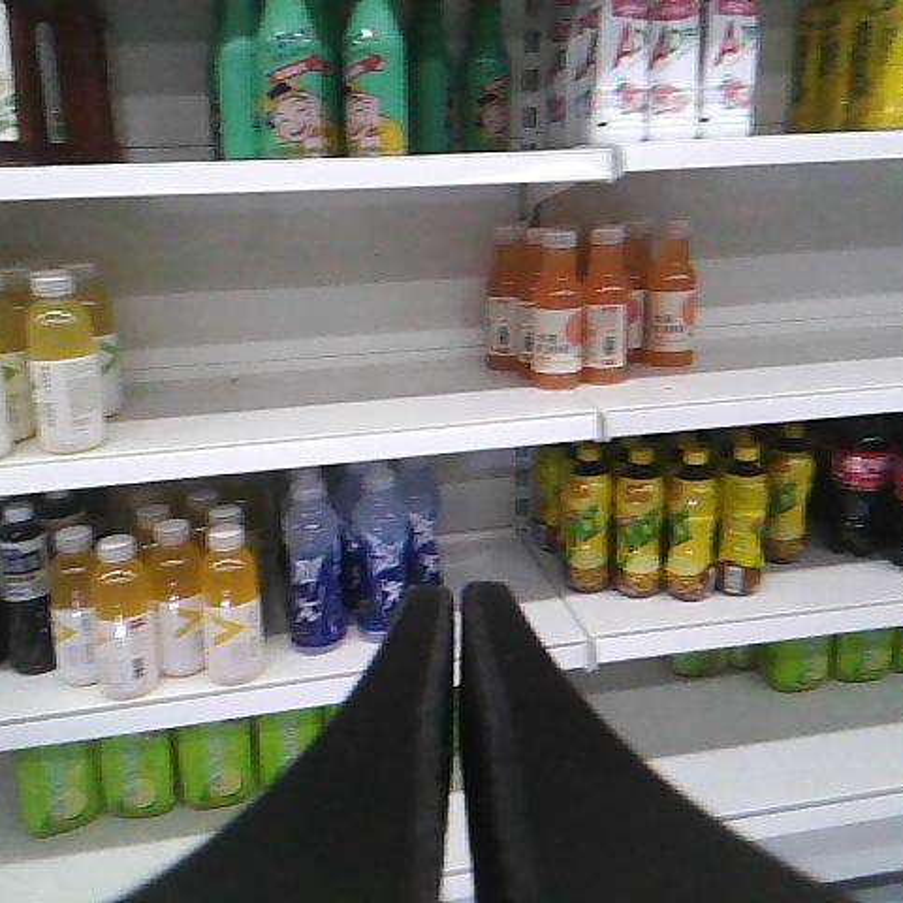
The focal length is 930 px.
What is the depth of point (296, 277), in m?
1.286
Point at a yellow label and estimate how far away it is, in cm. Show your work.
Location: (791, 471)
Edges: (789, 539), (791, 454)
Size in the image = sqrt((791 - 789)^2 + (539 - 454)^2) = 85 px
Physical size ≈ 12.4 cm
Depth = focal length * physical size / size in the image = 930 * 12.4 / 85 = 135.7 cm
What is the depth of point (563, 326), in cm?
115.5
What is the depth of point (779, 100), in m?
1.338
